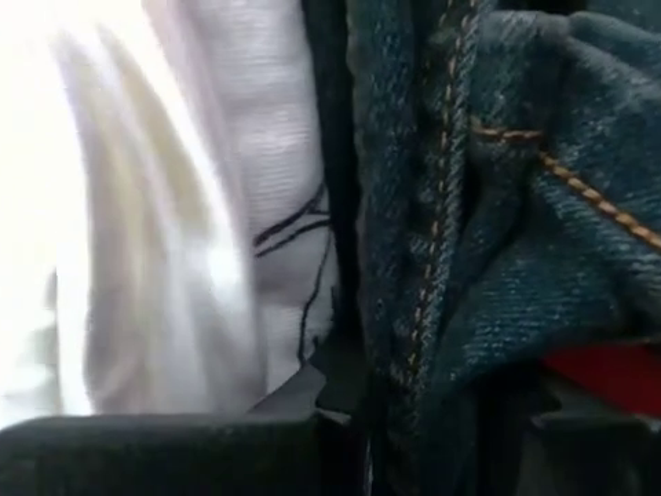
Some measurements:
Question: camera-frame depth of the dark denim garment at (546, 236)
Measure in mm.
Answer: ~71 mm.

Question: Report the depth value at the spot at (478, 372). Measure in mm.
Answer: ~71 mm.

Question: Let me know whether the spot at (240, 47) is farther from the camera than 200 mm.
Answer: No.

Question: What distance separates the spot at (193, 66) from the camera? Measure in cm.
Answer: ~9.3 cm.

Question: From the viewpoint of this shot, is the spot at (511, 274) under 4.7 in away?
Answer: Yes.

